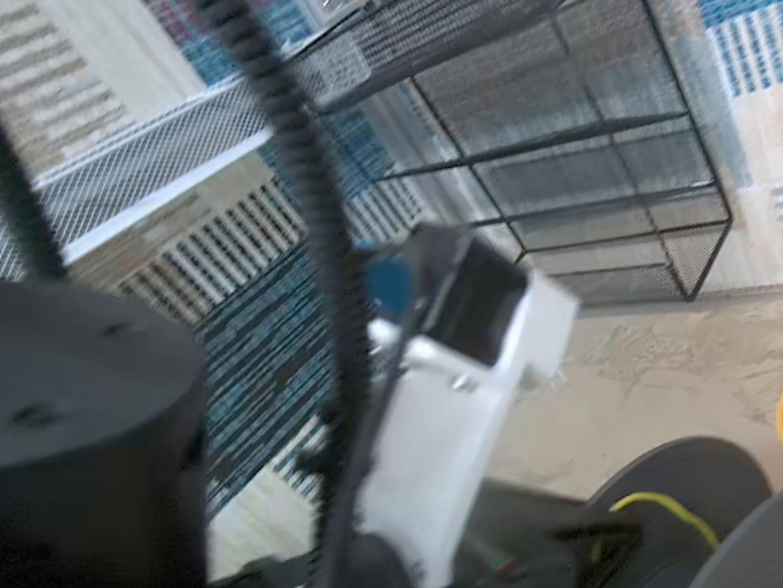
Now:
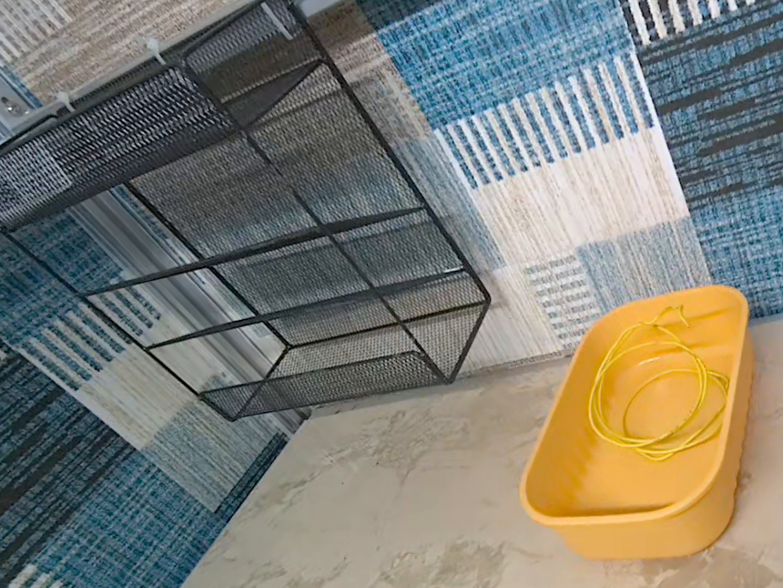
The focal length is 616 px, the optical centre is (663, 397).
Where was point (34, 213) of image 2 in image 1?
[339, 102]
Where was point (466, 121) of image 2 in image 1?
[744, 18]
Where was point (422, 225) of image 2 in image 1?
[676, 134]
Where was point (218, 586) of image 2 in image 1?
hidden
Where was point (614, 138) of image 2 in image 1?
out of view
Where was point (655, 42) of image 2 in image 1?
out of view
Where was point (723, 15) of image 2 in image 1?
out of view
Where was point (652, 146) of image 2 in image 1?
out of view
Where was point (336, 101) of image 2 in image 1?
out of view
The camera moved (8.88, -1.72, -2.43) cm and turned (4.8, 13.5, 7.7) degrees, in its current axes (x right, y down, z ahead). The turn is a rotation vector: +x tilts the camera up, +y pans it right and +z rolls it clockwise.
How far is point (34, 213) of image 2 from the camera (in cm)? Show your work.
Match in image 1: (339, 102)
Lens distortion: small, but non-square pixels can throw off triangulation
Depth: about 53.1 cm
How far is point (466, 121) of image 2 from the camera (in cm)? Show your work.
Match in image 1: (744, 18)
Lens distortion: small, but non-square pixels can throw off triangulation
Depth: about 58.0 cm
